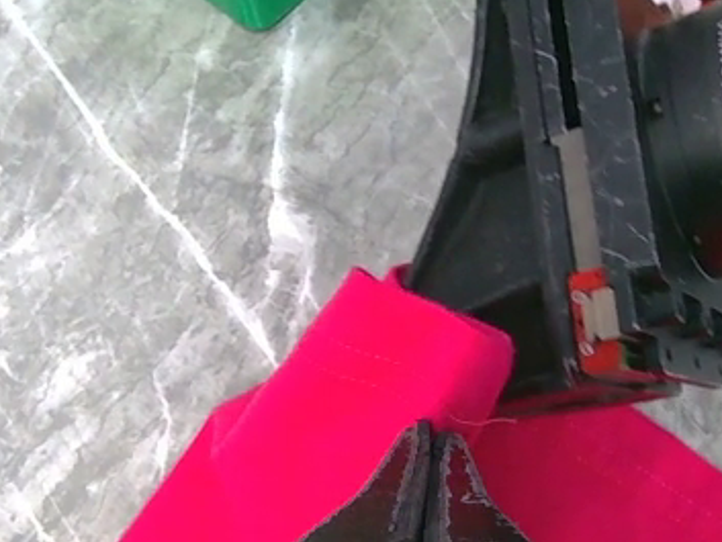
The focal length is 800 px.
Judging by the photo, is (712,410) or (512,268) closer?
(512,268)

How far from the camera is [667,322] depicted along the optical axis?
0.469 feet

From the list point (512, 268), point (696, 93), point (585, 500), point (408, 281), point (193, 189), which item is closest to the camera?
point (696, 93)

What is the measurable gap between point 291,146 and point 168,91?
44 millimetres

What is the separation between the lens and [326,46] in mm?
278

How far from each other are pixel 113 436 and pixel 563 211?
0.15 m

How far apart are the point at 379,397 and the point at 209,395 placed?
0.291 feet

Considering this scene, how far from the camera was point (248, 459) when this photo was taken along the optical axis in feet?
0.59

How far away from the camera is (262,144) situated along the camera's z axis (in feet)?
0.87

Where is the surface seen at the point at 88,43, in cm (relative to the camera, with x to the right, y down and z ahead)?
(-8.7, -7.3, 28.1)

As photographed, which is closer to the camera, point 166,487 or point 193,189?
point 166,487

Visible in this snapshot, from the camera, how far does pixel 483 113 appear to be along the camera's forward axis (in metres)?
0.18

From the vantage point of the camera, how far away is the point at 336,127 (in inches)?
10.51

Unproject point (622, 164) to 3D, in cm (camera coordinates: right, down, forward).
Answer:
(4.8, -2.0, 14.5)

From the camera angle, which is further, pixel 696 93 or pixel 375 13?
pixel 375 13

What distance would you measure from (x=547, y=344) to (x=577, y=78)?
0.05m

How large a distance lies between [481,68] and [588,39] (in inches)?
1.32

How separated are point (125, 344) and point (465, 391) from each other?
0.416ft

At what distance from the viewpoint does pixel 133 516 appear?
0.22m

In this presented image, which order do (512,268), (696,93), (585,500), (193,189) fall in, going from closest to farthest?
(696,93) < (512,268) < (585,500) < (193,189)

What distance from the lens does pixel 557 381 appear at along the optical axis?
0.16 metres

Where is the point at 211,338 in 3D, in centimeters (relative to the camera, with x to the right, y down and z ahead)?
(-4.3, 2.0, 24.2)

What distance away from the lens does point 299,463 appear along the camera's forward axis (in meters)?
0.17
